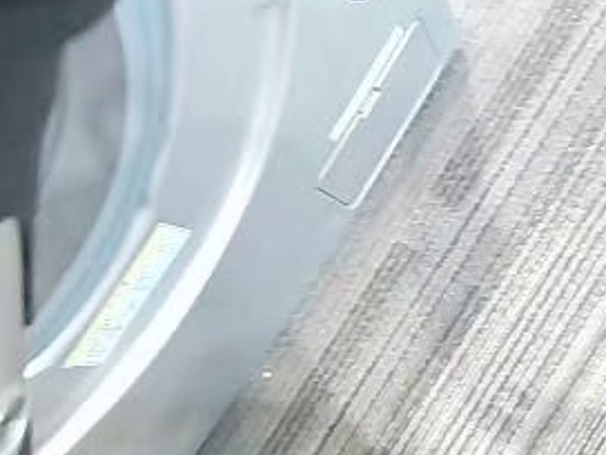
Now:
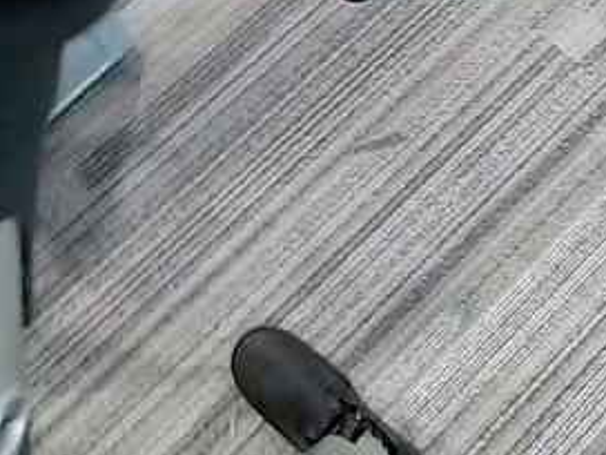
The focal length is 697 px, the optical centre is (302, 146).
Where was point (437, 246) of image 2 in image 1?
out of view
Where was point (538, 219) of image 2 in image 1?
out of view
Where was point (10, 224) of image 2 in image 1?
on the gripper
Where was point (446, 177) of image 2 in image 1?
out of view
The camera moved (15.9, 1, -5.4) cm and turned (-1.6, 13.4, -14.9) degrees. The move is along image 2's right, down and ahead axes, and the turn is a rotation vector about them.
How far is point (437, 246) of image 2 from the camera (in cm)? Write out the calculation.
In image 1: out of view, so can't triangulate
Depth by eye ≈ 56.4 cm
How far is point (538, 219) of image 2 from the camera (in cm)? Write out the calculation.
In image 1: out of view, so can't triangulate
Depth by eye ≈ 56.9 cm
